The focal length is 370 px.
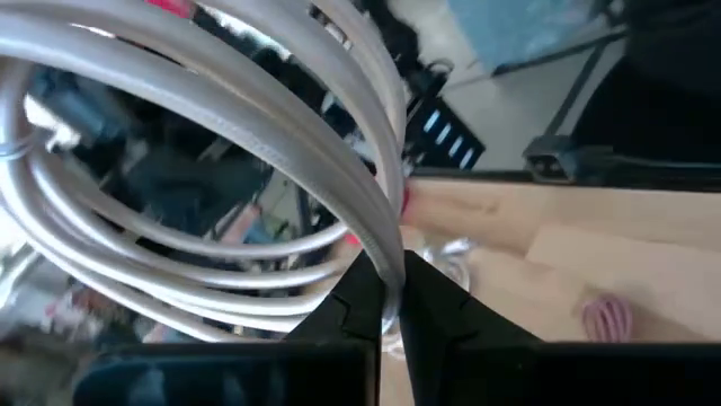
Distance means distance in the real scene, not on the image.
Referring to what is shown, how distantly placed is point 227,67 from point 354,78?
0.033m

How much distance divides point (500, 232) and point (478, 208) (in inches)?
2.76

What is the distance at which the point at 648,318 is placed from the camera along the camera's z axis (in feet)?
0.883

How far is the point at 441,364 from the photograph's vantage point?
6.5 cm

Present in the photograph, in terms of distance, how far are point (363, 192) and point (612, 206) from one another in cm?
36.2

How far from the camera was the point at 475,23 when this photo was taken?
2210mm

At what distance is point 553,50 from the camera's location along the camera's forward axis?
2070 mm

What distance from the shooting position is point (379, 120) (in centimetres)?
9.6

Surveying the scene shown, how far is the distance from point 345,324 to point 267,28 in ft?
0.211

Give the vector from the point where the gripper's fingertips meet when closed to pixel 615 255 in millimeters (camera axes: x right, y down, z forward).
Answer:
(210, 23, 206)

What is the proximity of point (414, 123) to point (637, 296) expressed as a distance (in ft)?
1.925

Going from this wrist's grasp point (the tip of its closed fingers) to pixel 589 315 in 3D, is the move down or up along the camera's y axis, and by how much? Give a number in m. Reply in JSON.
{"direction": "down", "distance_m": 0.071}

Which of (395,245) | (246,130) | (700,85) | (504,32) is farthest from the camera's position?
(504,32)

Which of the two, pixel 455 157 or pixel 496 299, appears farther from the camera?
pixel 455 157

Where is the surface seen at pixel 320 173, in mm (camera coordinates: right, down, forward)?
(-8, -6, 69)

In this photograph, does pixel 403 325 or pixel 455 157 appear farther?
pixel 455 157

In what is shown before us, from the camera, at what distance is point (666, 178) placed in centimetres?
32.4

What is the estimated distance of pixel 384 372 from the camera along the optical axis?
1.430ft

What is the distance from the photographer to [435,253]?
498 millimetres

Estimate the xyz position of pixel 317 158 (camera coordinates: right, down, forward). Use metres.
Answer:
(-0.009, -0.009, 0.068)

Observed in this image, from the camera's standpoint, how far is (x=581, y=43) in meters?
1.937

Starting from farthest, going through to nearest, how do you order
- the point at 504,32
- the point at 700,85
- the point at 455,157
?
the point at 504,32 → the point at 455,157 → the point at 700,85

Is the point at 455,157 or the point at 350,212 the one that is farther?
the point at 455,157

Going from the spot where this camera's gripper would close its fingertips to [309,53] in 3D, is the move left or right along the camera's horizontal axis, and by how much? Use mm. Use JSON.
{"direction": "left", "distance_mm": 22}

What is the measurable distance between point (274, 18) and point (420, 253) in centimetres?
47.8

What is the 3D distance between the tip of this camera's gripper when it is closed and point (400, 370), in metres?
0.355

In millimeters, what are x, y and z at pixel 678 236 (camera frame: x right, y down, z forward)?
(251, 23, 288)
